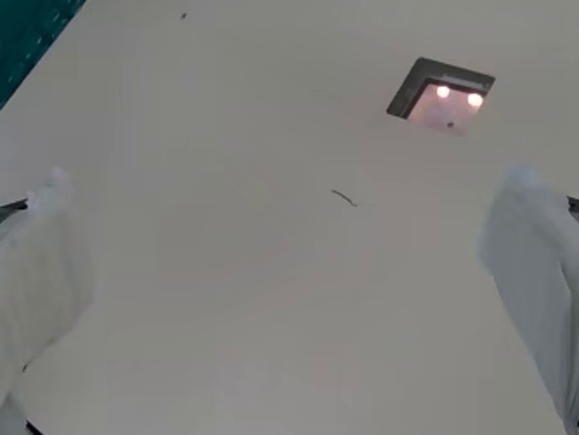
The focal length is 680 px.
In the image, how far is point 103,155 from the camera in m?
0.566

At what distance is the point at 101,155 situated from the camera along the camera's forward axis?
567mm

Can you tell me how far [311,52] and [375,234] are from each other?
16.8cm

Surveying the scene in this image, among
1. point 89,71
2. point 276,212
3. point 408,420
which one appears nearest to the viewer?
point 408,420

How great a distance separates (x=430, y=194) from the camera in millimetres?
435

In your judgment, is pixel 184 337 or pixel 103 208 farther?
pixel 103 208

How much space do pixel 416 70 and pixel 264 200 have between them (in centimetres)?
14.2

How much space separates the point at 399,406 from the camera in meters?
0.385

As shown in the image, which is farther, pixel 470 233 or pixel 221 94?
pixel 221 94

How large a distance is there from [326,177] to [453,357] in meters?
0.154

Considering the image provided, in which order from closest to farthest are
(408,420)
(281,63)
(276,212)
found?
(408,420) < (276,212) < (281,63)

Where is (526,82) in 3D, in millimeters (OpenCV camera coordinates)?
(157, -90, 442)

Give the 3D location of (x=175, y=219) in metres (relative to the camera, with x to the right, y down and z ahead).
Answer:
(-0.083, 0.001, 0.507)

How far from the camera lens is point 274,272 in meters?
0.455

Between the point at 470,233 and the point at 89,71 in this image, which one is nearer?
the point at 470,233

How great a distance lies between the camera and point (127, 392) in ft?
1.505

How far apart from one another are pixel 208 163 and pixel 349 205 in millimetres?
122

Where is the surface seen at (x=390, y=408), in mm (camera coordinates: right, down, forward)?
(58, 109, 387)

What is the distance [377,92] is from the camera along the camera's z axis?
486 millimetres

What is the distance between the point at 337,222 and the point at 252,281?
0.069 m

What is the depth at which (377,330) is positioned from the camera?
410 mm

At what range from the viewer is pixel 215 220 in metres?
0.492

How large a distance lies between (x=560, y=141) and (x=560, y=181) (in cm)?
2.8
